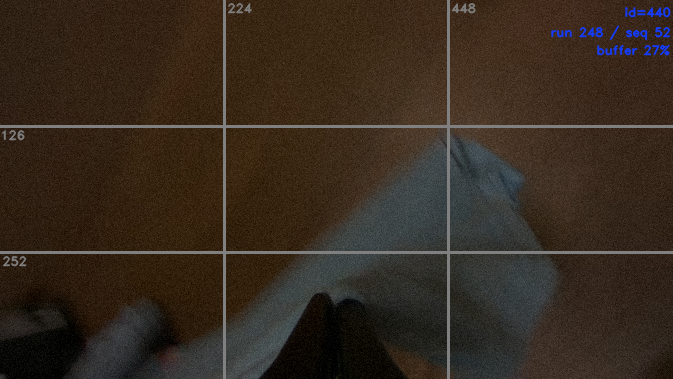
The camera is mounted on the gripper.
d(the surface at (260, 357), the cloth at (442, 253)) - 243 mm
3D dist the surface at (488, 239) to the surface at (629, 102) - 141 mm
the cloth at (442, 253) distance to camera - 298 mm
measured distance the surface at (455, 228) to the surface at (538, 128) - 104 mm
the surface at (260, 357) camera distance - 389 mm
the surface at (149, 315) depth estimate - 478 mm
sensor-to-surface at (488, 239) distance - 283 mm
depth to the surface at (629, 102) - 245 mm
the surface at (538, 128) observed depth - 272 mm
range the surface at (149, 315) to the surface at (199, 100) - 308 mm
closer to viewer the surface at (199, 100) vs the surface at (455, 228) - The surface at (455, 228)
